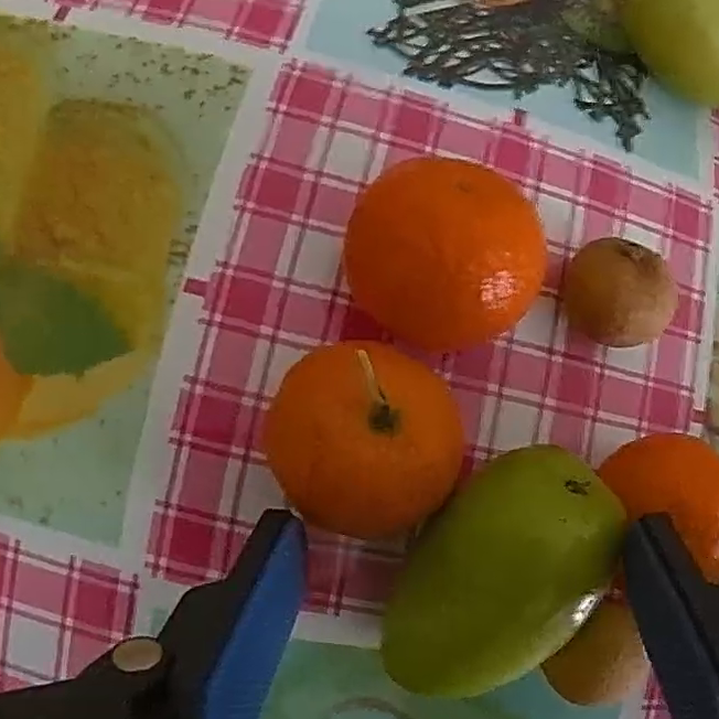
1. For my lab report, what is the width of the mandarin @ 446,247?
0.040 m
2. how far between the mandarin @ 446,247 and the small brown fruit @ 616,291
0.043 m
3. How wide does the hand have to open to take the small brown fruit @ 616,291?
0.027 m
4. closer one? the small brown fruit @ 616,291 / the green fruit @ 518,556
the green fruit
